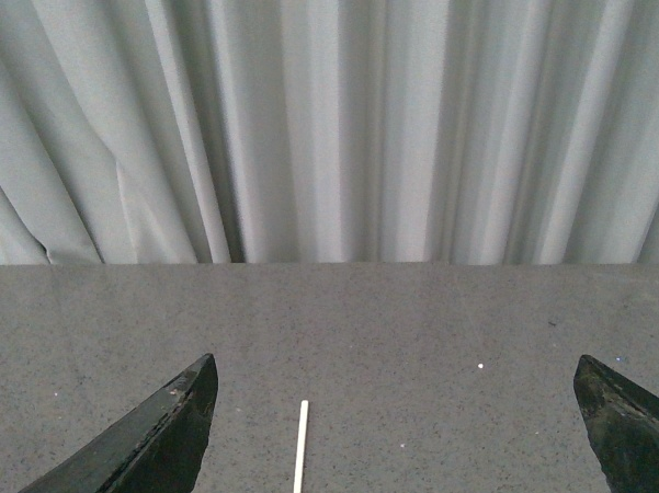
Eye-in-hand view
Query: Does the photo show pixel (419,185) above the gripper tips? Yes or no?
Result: yes
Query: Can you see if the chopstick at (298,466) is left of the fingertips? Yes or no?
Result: yes
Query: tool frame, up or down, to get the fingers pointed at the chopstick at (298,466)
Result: down
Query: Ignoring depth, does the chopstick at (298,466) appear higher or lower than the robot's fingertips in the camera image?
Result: lower
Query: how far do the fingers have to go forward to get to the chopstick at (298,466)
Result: 17.0 centimetres
